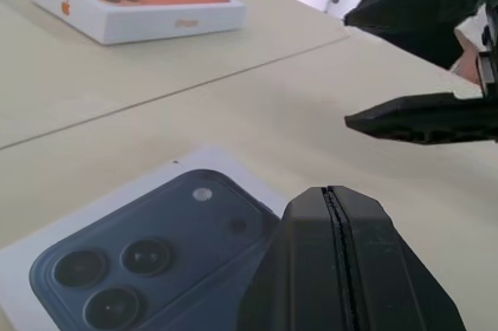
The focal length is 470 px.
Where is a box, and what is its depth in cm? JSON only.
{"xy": [116, 6], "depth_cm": 37.2}
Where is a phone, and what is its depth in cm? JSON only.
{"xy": [143, 289], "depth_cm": 16.2}
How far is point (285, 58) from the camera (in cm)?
47.6
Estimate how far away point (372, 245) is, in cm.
7.3
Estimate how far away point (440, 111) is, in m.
0.23
